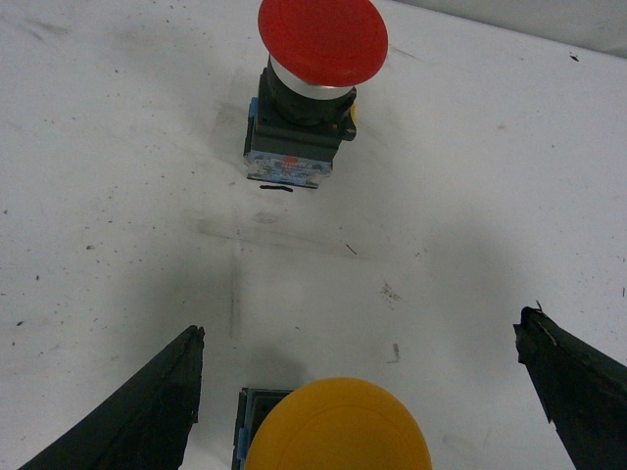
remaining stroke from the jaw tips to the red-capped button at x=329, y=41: 0.050 metres.
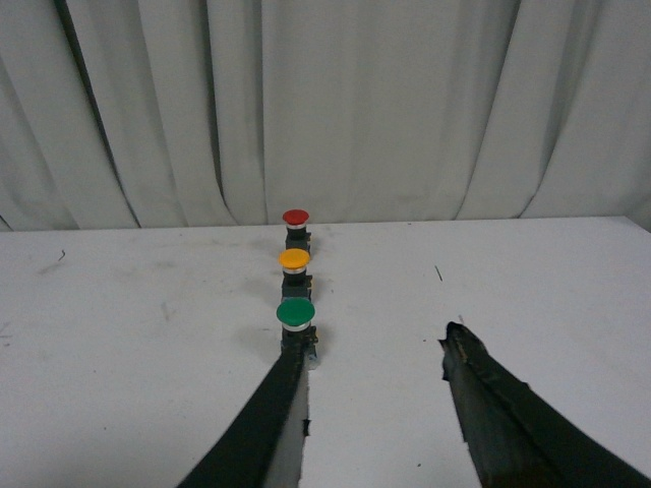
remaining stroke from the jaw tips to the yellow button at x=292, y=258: 0.338 metres.
